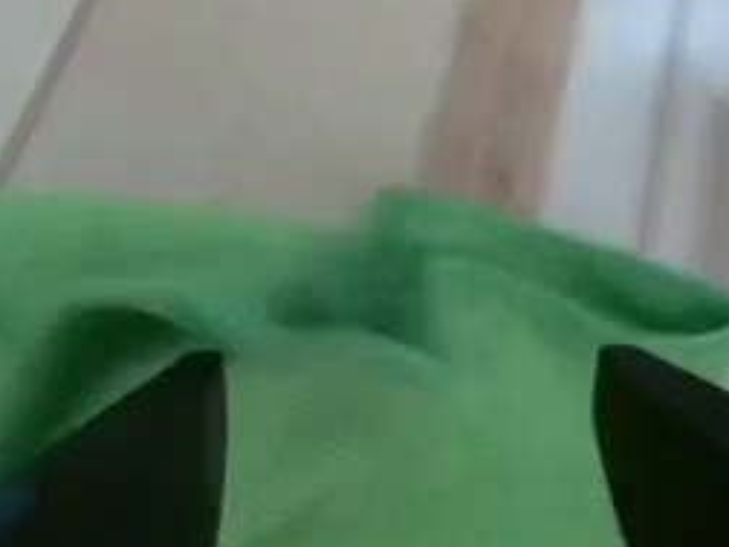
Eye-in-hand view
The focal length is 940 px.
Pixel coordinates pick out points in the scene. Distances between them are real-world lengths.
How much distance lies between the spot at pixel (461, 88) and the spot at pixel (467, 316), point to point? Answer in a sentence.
That's roughly 7.4 cm.
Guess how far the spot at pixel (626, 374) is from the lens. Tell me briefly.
10.0 cm, roughly.
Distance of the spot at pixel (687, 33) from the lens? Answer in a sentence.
It's 31.7 cm away.
